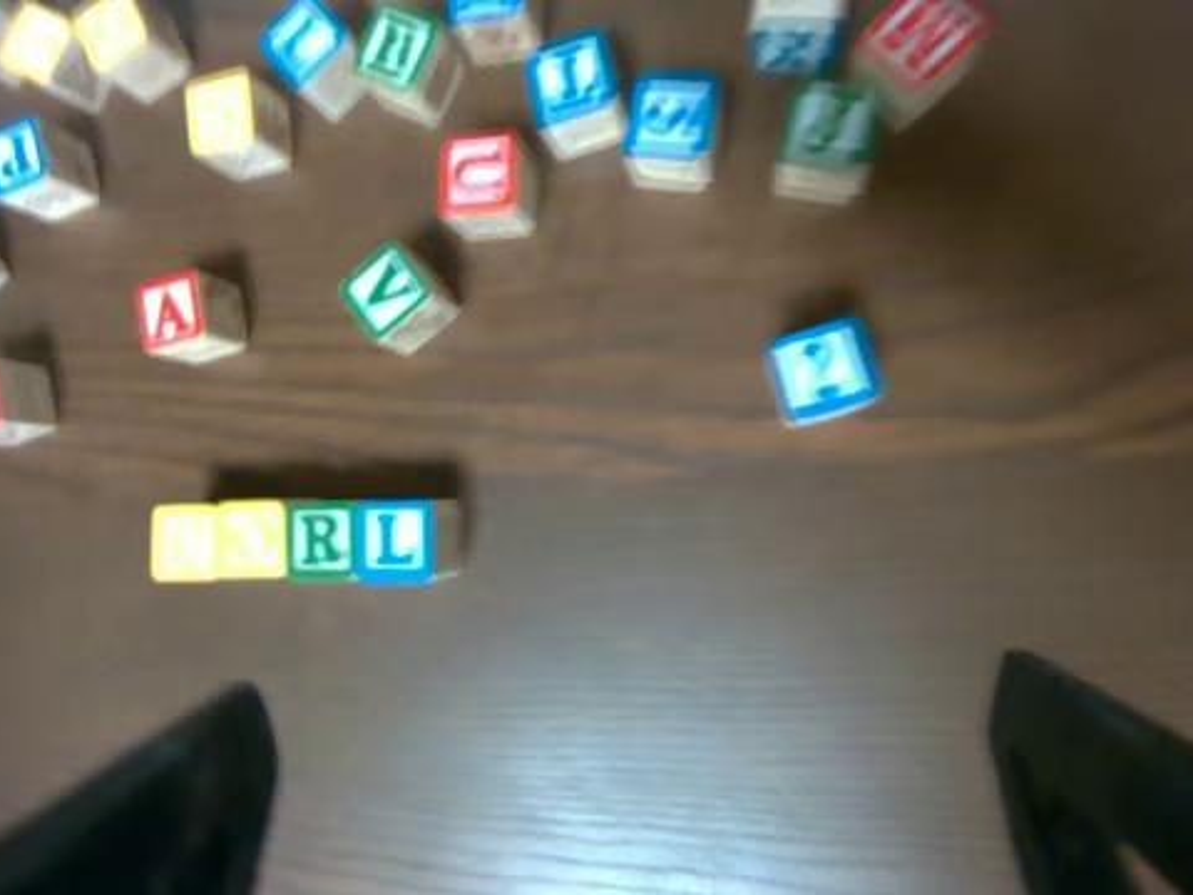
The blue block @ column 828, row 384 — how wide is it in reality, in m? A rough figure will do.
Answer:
Somewhere near 0.04 m.
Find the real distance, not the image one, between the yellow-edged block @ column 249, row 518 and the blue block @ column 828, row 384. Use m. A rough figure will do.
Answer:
Best guess: 0.23 m.
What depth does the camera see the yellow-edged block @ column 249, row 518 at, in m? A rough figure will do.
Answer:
It's roughly 0.32 m from the lens.
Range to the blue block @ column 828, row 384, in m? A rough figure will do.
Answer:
Maybe 0.28 m.
